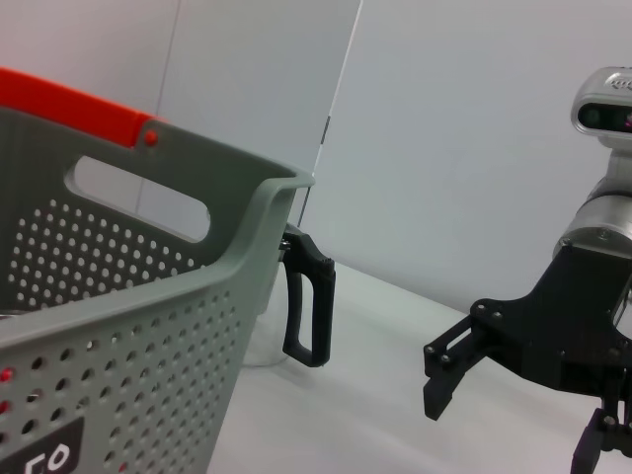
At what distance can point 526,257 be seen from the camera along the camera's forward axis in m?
0.825

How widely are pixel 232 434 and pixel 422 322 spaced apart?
1.292 feet

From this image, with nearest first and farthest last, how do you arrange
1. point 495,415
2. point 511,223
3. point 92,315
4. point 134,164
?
point 92,315 → point 134,164 → point 495,415 → point 511,223

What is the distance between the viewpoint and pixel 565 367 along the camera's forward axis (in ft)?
1.091

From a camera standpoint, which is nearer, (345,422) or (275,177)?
(275,177)

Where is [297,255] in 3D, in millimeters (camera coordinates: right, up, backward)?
(-10, -12, -489)

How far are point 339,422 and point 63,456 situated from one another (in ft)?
1.004

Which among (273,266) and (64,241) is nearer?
(273,266)

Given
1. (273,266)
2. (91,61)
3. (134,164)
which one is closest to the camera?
(273,266)

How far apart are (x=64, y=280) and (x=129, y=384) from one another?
207 mm

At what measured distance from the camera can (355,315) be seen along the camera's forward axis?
71.6cm

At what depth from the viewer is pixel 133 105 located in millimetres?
526

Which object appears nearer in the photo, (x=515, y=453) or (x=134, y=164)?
(x=134, y=164)

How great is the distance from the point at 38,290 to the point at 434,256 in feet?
1.926

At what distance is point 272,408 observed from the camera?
46.7cm

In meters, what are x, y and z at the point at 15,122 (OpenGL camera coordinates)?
(-0.190, 0.076, -0.393)

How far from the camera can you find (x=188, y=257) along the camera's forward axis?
0.361 metres

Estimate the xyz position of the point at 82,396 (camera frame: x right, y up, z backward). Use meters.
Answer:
(-0.073, -0.050, -0.196)

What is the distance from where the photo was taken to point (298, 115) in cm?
80.0

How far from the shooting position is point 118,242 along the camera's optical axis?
0.383m

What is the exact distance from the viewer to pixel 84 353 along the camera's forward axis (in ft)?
0.616

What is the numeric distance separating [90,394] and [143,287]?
3.9cm

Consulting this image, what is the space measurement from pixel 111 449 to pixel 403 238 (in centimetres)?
69.4
